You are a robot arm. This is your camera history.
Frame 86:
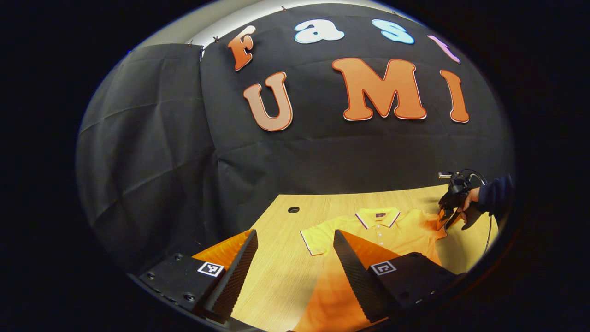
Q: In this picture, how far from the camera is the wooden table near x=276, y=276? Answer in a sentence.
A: The wooden table near x=276, y=276 lies at roughly 12.9 in from the camera.
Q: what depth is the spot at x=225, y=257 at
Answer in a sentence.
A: Along the camera's viewing axis, the spot at x=225, y=257 is 3.4 in out.
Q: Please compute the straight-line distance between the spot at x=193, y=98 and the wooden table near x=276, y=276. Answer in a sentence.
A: distance from the spot at x=193, y=98 to the wooden table near x=276, y=276 is roughly 41.4 in
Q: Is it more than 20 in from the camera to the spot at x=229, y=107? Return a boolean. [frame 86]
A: true
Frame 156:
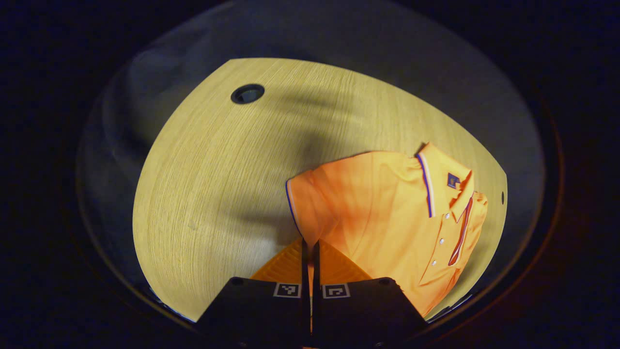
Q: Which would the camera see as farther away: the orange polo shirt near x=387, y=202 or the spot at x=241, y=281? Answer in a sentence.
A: Of the orange polo shirt near x=387, y=202 and the spot at x=241, y=281, the one farther from the camera is the orange polo shirt near x=387, y=202.
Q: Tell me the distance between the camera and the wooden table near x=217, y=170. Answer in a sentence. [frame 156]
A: The camera's distance to the wooden table near x=217, y=170 comes out to 6.9 in.
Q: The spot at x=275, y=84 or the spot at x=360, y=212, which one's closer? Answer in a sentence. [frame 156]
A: Between the spot at x=360, y=212 and the spot at x=275, y=84, the one closer to the camera is the spot at x=360, y=212.
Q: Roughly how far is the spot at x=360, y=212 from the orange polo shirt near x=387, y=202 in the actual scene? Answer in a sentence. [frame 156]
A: Between the spot at x=360, y=212 and the orange polo shirt near x=387, y=202, the distance is 1.7 in.
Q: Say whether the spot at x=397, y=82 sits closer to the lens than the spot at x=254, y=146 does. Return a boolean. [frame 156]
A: false
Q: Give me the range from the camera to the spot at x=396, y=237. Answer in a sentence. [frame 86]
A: The estimated depth of the spot at x=396, y=237 from the camera is 14.7 in.
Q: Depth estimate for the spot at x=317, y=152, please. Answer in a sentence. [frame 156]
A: The depth of the spot at x=317, y=152 is 7.6 in.
